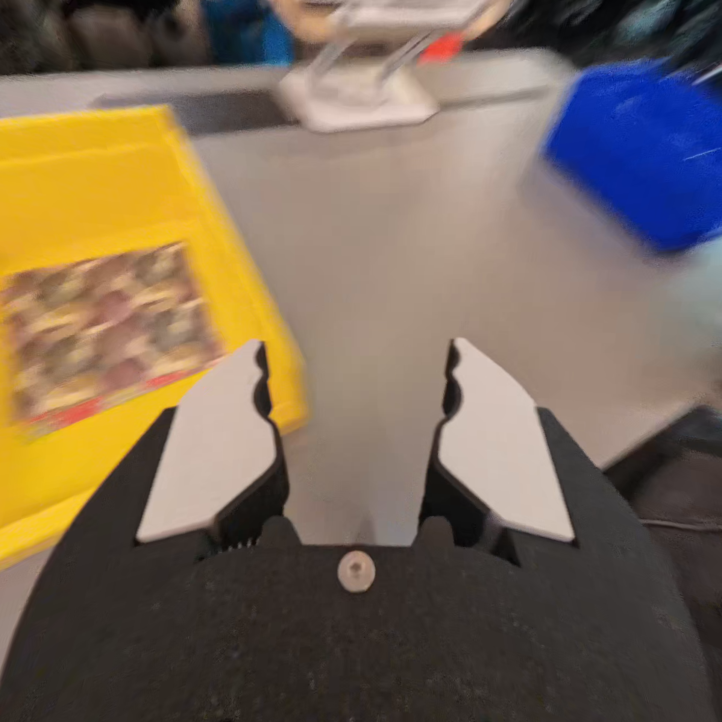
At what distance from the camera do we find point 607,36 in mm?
2670

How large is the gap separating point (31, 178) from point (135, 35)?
1.756m

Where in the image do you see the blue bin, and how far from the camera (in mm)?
[633,156], 418 mm

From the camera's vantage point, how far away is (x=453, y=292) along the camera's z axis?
0.352 m

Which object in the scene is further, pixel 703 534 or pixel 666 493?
pixel 666 493

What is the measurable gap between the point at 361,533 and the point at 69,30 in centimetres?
223.6

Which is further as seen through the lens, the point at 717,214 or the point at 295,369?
the point at 717,214

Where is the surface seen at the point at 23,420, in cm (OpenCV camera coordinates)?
(-25.8, 4.6, 23.2)

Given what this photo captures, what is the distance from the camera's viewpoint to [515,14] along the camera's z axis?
2.610 meters

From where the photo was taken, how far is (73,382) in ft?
0.816

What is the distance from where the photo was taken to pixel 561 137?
1.593 feet

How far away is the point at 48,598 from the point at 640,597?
96mm

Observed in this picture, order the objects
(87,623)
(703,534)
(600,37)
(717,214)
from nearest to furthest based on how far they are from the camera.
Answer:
(87,623), (703,534), (717,214), (600,37)

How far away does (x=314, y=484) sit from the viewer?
244 millimetres

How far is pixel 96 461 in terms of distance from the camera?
0.227m

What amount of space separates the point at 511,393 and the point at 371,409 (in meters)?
0.191

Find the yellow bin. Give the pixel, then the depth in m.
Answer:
(164,187), 0.308 m

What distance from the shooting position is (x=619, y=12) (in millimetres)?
2535

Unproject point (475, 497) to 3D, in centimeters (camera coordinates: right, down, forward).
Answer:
(2.4, 2.9, 6.4)
